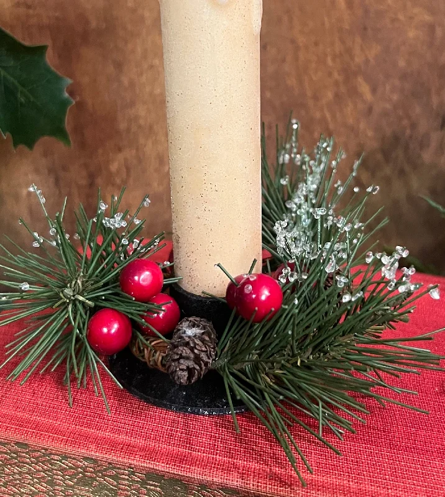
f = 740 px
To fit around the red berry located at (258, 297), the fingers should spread 0.5 inches.
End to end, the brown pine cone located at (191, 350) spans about 0.7 inches.
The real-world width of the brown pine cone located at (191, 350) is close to 0.4 inches.
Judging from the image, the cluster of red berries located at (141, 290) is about 1.0 inches long.
